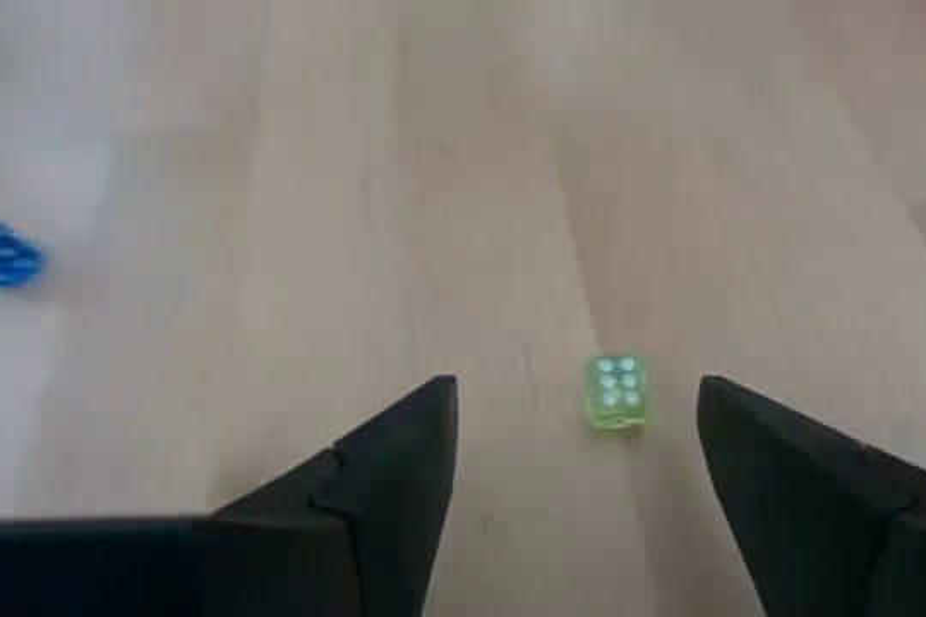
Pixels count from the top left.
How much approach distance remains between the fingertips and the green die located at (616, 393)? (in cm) 1.6
